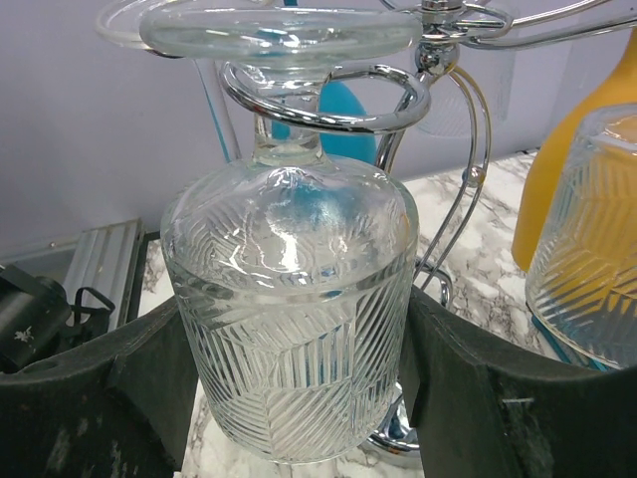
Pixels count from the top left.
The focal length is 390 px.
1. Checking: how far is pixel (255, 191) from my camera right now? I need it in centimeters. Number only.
8.8
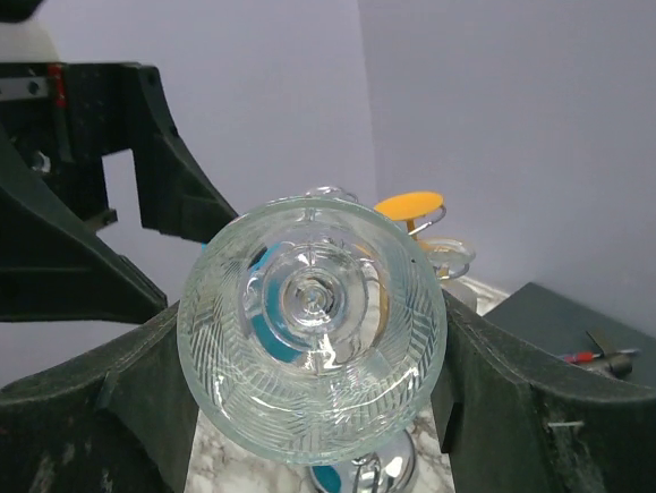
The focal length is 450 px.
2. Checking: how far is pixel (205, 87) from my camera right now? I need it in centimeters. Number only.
69.8
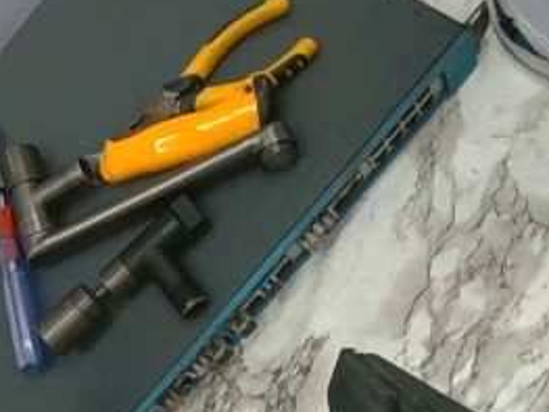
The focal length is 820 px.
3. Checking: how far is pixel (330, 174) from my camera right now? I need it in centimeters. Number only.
50.8
